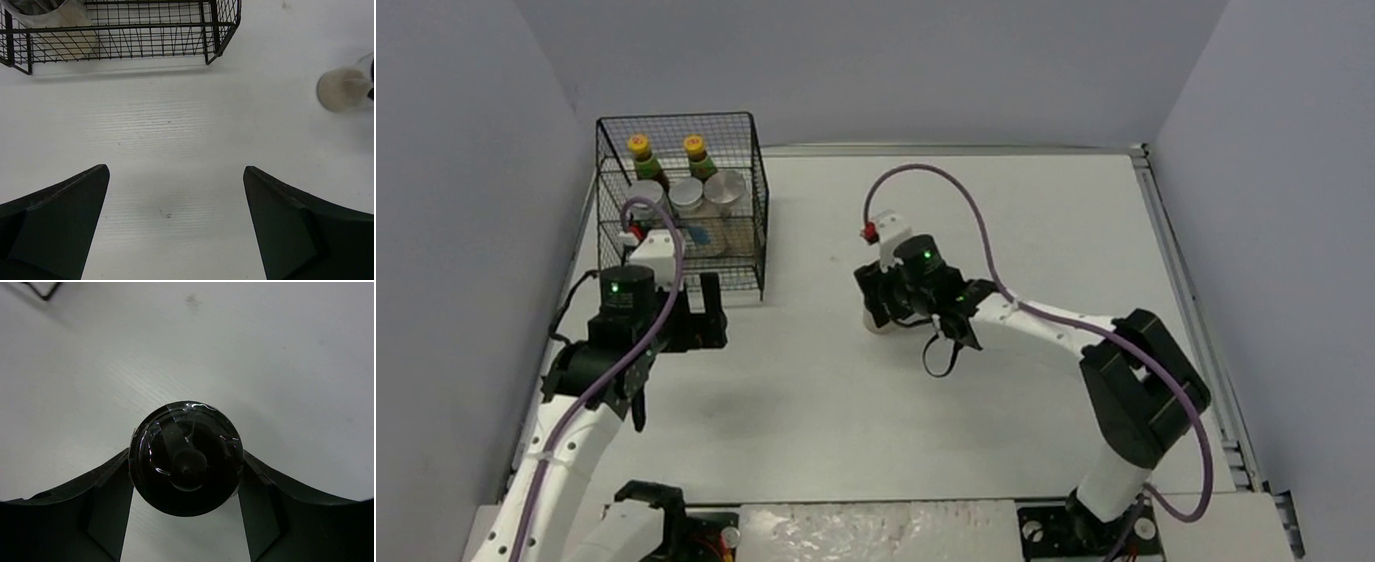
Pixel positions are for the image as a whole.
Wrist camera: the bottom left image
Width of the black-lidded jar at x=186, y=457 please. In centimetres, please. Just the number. 5.9
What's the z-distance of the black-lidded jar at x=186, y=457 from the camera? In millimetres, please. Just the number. 107
